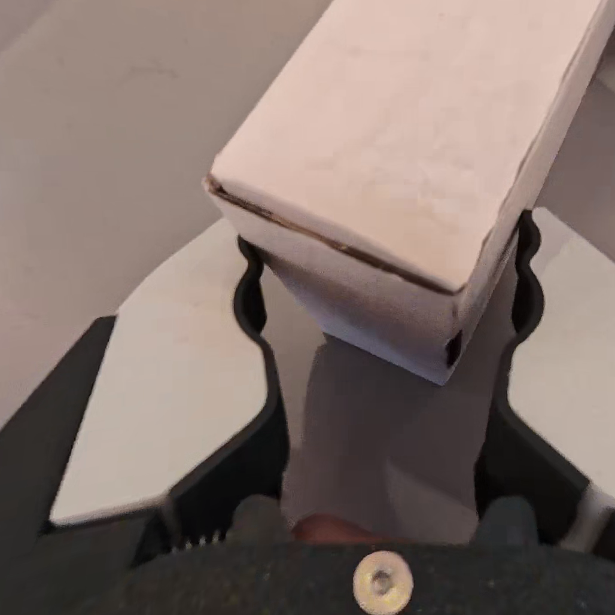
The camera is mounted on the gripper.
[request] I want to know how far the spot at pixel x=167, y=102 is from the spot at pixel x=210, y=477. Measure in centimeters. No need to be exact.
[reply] 23 cm
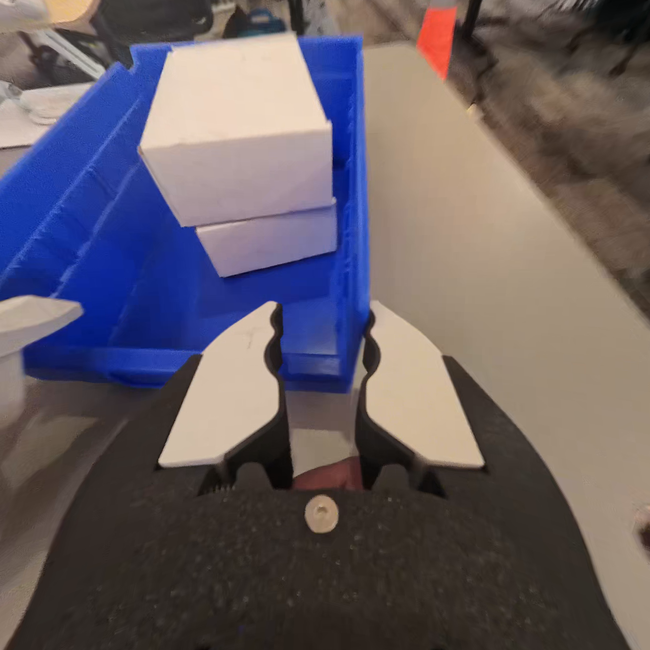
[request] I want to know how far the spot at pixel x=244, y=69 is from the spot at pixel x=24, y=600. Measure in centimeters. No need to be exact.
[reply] 35 cm
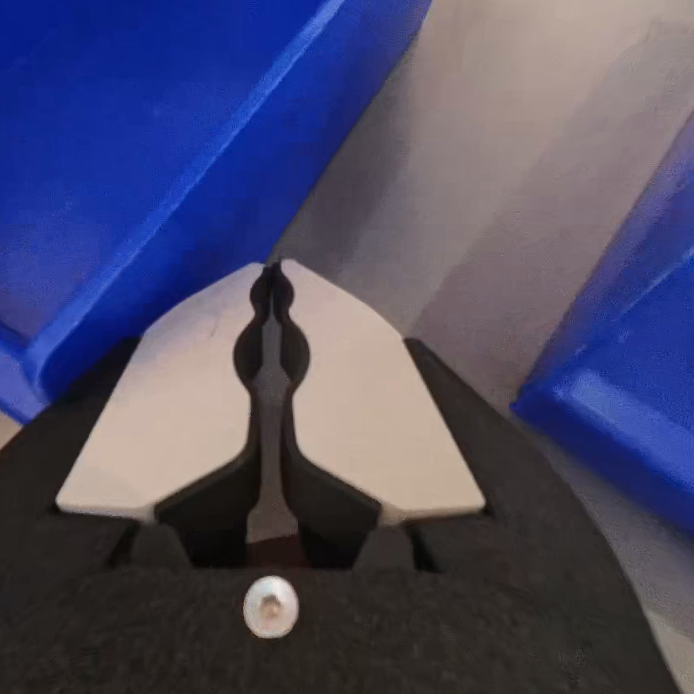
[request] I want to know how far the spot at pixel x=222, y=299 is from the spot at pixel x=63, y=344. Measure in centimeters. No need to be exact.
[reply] 4 cm
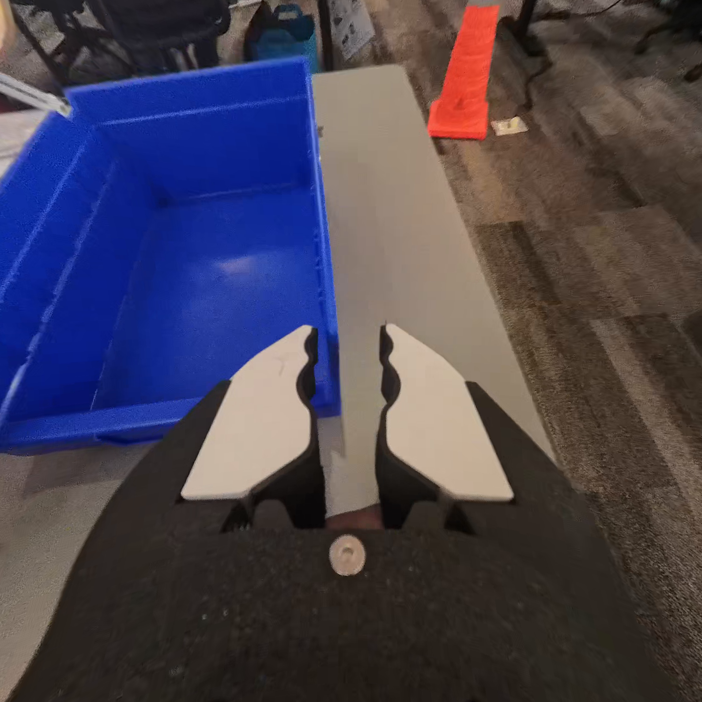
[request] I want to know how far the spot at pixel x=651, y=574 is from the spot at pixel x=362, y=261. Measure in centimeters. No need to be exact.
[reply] 99 cm
